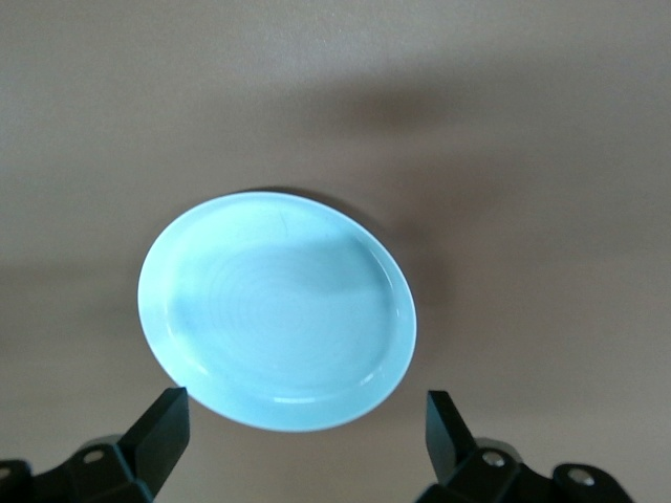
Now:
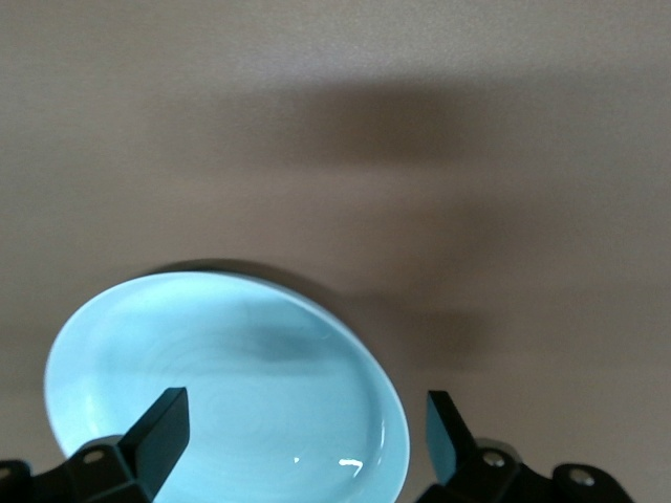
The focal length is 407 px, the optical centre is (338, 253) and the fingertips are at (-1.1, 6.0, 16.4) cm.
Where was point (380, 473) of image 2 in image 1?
[392, 356]
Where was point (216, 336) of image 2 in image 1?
[266, 258]
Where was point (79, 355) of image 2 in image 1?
[159, 277]
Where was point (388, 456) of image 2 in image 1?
[398, 341]
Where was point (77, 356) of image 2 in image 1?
[157, 278]
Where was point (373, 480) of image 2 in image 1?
[388, 361]
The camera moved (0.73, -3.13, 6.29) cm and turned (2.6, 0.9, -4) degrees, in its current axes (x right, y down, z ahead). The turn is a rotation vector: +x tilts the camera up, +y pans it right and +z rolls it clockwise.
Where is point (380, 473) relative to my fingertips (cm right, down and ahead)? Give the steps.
Same point in image 1: (392, 356)
Lens distortion: small
Corrected for the turn = (392, 356) rotated by (-2.6, -0.9, 4) degrees = (378, 379)
Parallax in y = 379 − 473 = -94 px
Pixels from centre = 379 − 253 = 126 px
Depth = (focal length × move down − pixels from centre × move ahead) / parallax = (407 × (-3.13) − 126 × 6.29) / (-94) = (-1273.91 − 792.54) / (-94) = -2066.45 / (-94) = 22.0 cm
Right of the camera ≈ 2.3 cm
Down from the camera ≈ 12.1 cm
From the fingertips = (right, down, depth) − fingertips = (2.3, 12.1, 22.0) − (-1.1, 6.0, 16.4) = (3.4, 6.1, 5.6) cm
Between the fingers? no
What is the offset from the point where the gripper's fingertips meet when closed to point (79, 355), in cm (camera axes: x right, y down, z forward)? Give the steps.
Same point in image 1: (159, 277)
Lens distortion: small
Corrected for the turn = (159, 277) rotated by (-2.6, -0.9, 4) degrees = (149, 283)
Parallax in y = 283 − 355 = -72 px
Pixels from centre = 283 − 253 = 30 px
Depth = (focal length × move down − pixels from centre × move ahead) / parallax = (407 × (-3.13) − 30 × 6.29) / (-72) = (-1273.91 − 188.7) / (-72) = -1462.61 / (-72) = 20.3 cm
Right of the camera ≈ -13.1 cm
Down from the camera ≈ 5.2 cm
From the fingertips = (right, down, depth) − fingertips = (-13.1, 5.2, 20.3) − (-1.1, 6.0, 16.4) = (-12.0, -0.8, 3.9) cm
Between the fingers? no
